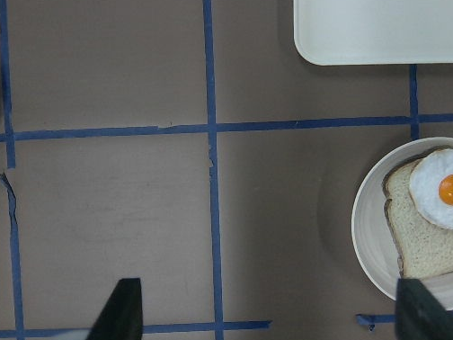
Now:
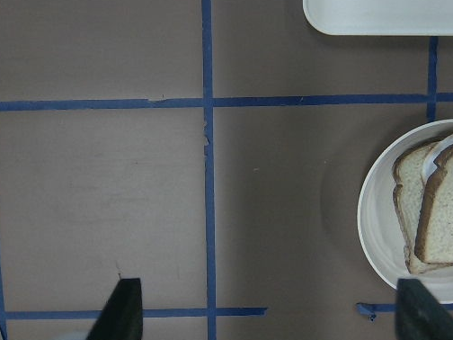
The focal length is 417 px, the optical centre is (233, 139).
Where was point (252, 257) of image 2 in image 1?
[255, 272]
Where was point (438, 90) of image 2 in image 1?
[419, 112]
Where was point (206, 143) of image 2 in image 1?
[211, 165]
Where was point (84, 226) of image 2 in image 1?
[99, 245]
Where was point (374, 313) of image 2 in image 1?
[373, 323]
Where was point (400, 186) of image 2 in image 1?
[390, 200]
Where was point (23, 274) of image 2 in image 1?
[42, 292]
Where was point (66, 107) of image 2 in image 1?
[84, 135]
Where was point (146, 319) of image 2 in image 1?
[156, 334]
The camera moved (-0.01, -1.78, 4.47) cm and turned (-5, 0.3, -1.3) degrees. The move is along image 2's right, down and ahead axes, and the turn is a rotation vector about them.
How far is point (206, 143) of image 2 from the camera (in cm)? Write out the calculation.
In image 1: (211, 165)
Lens distortion: small
Without the rotation = (211, 165) rotated by (5, -0.3, 1.3) degrees = (209, 128)
Disparity in y = 128 − 143 = -15 px
Pixels from centre = 128 − 139 = -11 px
Depth = (focal length × move down − pixels from centre × move ahead) ÷ disparity = (417 × (-1.78) − (-11) × 4.47) ÷ (-15) = (-742.26 − (-49.17)) ÷ (-15) = -693.09 ÷ (-15) = 46.2 cm
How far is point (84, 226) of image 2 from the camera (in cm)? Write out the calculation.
In image 1: (99, 245)
Lens distortion: small
Without the rotation = (99, 245) rotated by (5, -0.3, 1.3) degrees = (97, 204)
Disparity in y = 204 − 226 = -22 px
Pixels from centre = 204 − 139 = 65 px
Depth = (focal length × move down − pixels from centre × move ahead) ÷ disparity = (417 × (-1.78) − 65 × 4.47) ÷ (-22) = (-742.26 − 290.55) ÷ (-22) = -1032.81 ÷ (-22) = 46.9 cm
